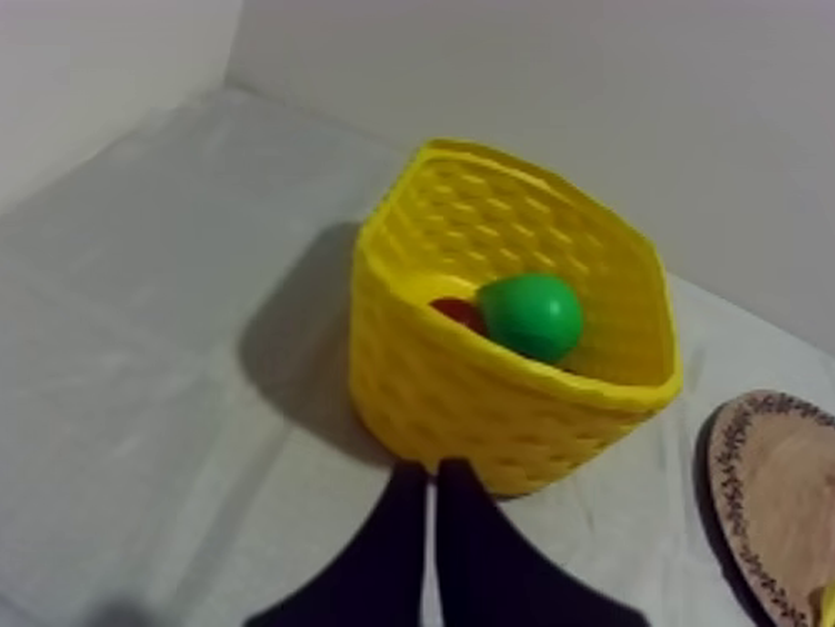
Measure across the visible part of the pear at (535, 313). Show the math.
Real span ≈ 7.8 cm
Edge pixels: (479, 291), (583, 332)
Apparent span = √((583 − 479)² + (332 − 291)²) = 112 px
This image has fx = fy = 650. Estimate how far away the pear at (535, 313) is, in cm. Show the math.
Distance = focal length × real span ÷ apparent span = 650 × 7.8 ÷ 112 = 45.3 cm
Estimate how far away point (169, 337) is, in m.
0.370
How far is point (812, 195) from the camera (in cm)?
58.1
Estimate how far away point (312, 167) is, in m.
0.586
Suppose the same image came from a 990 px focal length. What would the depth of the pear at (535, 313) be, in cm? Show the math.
Distance = focal length × real span ÷ apparent span = 990 × 7.8 ÷ 112 = 68.9 cm
